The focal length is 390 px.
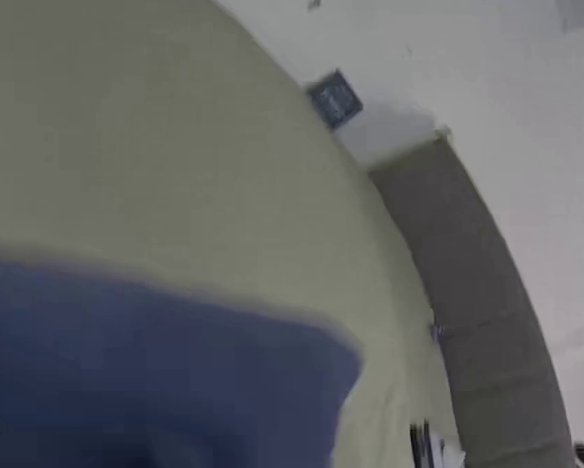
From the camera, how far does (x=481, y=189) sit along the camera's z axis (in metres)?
1.657

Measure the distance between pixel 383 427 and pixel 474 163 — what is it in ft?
4.509

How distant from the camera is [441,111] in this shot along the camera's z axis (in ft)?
4.248

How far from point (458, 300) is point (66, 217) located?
0.990 meters

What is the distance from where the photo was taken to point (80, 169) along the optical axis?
7.19 inches

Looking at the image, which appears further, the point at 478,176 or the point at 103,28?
the point at 478,176

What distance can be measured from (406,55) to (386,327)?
0.880m

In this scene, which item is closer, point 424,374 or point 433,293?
point 424,374

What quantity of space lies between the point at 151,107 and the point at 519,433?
951 millimetres

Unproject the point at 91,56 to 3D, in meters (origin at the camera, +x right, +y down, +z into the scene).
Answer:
(-0.133, -0.139, 0.247)

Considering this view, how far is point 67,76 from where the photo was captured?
21.2 centimetres

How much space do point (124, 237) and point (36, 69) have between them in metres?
0.120

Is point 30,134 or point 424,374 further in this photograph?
point 424,374

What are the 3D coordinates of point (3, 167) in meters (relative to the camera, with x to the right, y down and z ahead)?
(-0.121, -0.038, 0.141)

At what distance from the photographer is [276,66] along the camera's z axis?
92.5 cm

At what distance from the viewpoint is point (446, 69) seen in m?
1.159

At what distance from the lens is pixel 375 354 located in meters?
0.489

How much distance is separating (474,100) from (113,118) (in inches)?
52.58

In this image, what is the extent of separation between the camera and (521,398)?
30.84 inches

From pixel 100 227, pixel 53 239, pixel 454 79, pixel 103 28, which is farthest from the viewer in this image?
pixel 454 79

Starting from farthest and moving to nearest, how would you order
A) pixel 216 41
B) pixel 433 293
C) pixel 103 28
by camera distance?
pixel 433 293
pixel 216 41
pixel 103 28

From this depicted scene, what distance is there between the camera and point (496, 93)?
4.085ft

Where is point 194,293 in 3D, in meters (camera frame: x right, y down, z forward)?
(-0.055, 0.033, 0.215)
